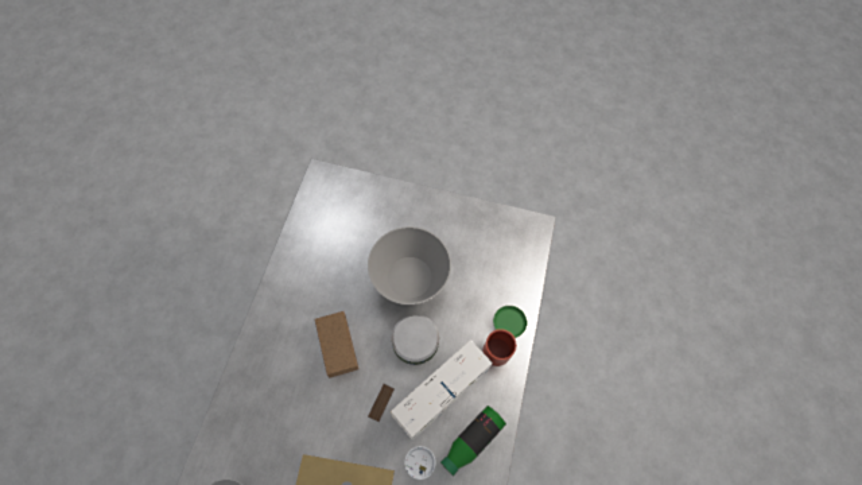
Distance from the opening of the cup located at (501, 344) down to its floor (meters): 0.053
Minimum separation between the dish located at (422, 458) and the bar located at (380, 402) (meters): 0.071
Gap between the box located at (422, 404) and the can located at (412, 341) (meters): 0.028
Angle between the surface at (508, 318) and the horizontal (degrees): 1
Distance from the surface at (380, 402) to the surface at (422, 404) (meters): 0.094
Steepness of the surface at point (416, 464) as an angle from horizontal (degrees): 1
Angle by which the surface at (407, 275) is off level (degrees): 0
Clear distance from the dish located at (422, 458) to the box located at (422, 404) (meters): 0.012
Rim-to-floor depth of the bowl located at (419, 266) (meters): 0.066
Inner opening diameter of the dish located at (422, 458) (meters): 0.047
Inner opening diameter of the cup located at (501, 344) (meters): 0.048
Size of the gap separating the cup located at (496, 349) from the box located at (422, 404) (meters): 0.010
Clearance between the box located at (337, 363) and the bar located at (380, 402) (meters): 0.051
